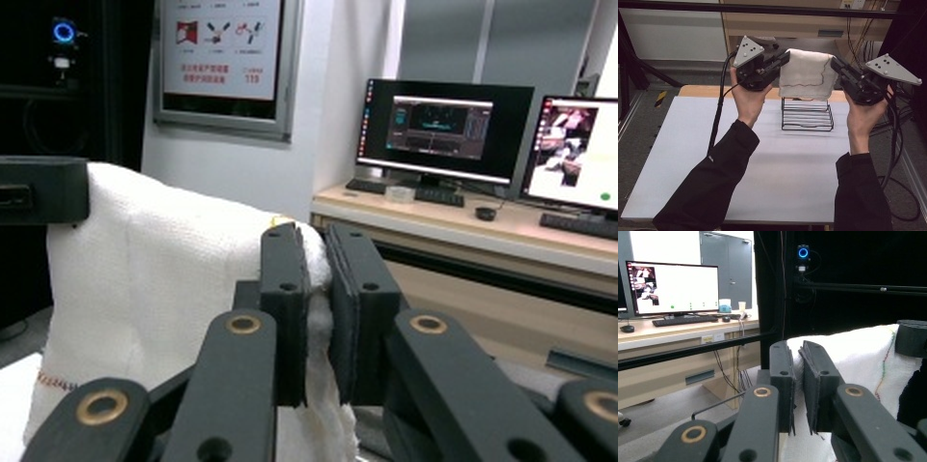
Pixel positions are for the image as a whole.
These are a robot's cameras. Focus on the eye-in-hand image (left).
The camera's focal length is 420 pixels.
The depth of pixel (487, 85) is 1.58 meters.
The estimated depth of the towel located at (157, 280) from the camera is 0.16 meters.
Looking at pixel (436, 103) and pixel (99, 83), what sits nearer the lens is pixel (99, 83).
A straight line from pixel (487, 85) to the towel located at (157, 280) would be 1.68 meters long.
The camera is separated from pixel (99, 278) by 0.16 meters.
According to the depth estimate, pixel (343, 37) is 1.45 meters from the camera.
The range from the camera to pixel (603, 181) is 1.44 meters.
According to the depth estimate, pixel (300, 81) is 1.42 meters from the camera.
